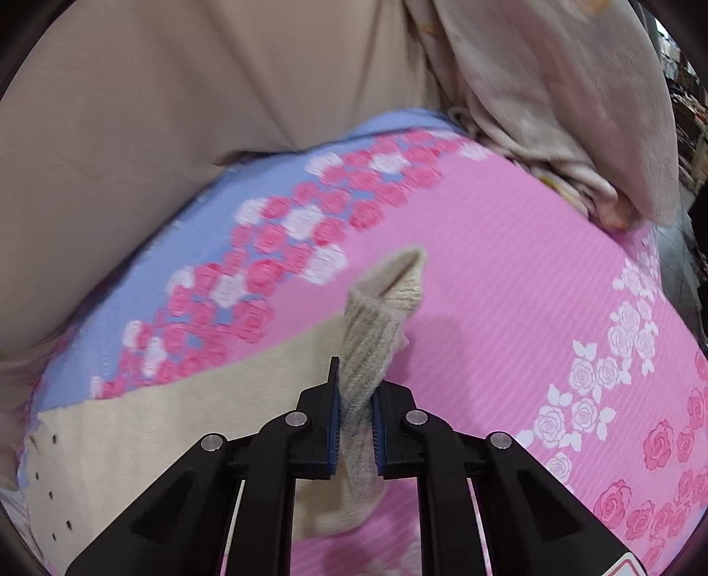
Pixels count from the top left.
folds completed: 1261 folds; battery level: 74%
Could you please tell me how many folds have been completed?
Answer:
1261 folds
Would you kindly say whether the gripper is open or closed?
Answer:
The gripper is closed on a pinched fold of cream cloth.
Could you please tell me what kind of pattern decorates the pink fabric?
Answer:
Roses and leaves
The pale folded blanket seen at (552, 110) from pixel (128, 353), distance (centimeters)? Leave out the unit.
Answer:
49.6
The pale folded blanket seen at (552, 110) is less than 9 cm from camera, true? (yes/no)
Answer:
No.
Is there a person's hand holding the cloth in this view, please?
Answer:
No, there is no hand visible holding the cloth.
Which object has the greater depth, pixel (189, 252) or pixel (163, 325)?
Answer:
pixel (189, 252)
